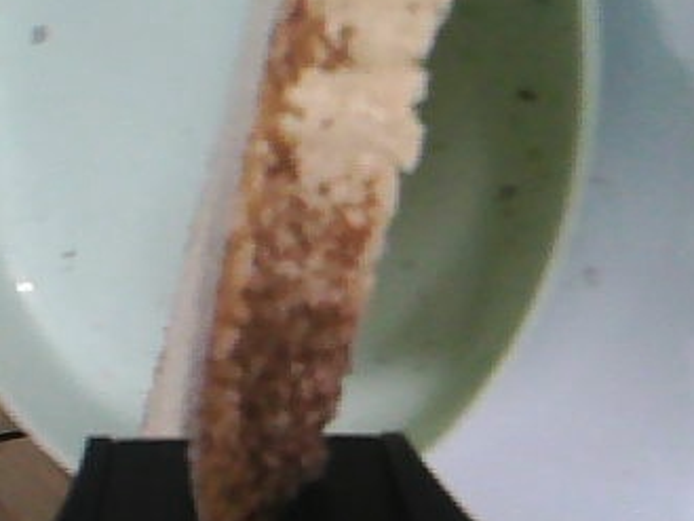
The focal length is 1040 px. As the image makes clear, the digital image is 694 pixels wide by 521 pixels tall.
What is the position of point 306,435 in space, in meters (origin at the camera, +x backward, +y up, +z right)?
(-0.095, -0.016, -0.004)

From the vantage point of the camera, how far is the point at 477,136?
189 mm

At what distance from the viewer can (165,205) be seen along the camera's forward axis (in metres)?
0.234

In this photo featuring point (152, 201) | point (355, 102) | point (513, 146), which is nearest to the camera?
point (355, 102)

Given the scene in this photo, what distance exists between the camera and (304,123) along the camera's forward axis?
0.086 metres

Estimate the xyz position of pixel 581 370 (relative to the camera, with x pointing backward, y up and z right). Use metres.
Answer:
(-0.190, -0.019, 0.041)

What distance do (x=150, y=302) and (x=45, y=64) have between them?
67 millimetres

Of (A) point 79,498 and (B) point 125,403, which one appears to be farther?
(B) point 125,403

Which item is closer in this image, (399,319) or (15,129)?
(399,319)

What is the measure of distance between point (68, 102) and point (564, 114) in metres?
0.127

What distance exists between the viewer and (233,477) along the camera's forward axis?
0.094 metres

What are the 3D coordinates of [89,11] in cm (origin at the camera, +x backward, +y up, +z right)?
(-24.2, 5.9, -6.1)

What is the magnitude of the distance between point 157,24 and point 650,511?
0.141 m

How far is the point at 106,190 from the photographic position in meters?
0.244

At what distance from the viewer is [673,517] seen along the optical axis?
18.4cm

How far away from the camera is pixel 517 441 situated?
19.8 cm

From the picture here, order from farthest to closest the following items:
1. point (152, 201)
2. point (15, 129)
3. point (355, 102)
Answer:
point (15, 129) → point (152, 201) → point (355, 102)

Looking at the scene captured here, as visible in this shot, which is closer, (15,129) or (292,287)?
(292,287)

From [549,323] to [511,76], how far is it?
0.044 meters

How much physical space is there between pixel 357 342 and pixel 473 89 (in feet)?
0.178

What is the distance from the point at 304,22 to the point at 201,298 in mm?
54

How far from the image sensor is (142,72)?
0.768ft

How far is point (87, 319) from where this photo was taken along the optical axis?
9.91 inches
